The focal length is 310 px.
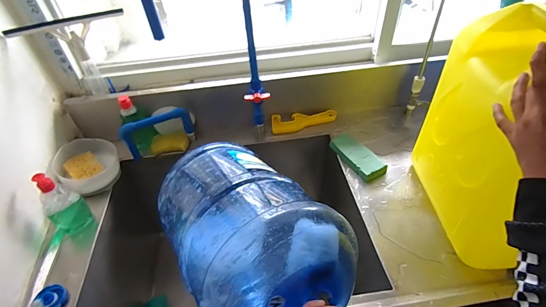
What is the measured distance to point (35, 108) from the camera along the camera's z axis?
723 millimetres

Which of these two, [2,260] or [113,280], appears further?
[113,280]

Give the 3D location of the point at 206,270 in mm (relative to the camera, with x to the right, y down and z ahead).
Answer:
(-89, 157, 417)

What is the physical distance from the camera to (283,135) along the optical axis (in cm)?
89.1

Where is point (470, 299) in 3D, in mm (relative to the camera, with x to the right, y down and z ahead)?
(355, 263, 557)

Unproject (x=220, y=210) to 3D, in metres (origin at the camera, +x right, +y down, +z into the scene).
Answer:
(-0.078, 0.085, 0.466)

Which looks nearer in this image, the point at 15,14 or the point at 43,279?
the point at 43,279

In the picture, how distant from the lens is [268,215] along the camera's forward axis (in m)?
0.417

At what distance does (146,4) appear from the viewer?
49.0cm

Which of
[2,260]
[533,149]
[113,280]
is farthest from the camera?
[113,280]

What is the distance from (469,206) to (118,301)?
83.7 cm

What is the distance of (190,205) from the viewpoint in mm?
522

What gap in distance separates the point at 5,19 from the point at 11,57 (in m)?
0.082

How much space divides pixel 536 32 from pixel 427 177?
32.5 centimetres

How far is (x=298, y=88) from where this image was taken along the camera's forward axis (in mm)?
888

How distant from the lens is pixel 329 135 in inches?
35.18

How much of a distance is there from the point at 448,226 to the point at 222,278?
0.476m

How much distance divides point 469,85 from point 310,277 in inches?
16.37

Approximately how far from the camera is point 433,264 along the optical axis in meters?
0.613

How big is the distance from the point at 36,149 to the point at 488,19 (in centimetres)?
91.9

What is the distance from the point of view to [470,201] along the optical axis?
546 mm

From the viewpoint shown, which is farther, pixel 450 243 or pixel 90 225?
pixel 90 225

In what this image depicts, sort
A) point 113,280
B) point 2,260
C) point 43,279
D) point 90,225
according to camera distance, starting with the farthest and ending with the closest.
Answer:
point 113,280 > point 90,225 > point 43,279 > point 2,260
